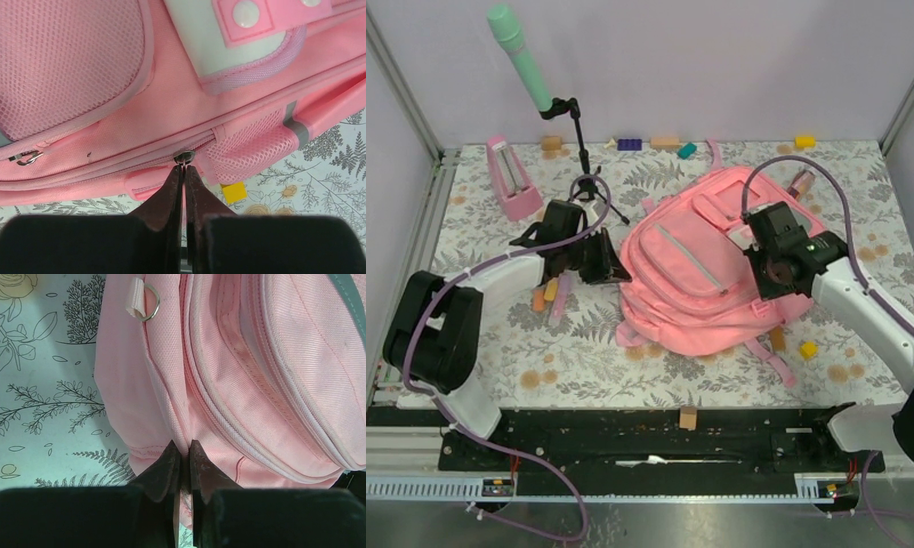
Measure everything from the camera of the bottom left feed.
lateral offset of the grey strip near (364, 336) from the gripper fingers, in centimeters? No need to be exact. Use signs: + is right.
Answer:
+11
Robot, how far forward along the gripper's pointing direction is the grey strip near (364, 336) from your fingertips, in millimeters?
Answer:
54
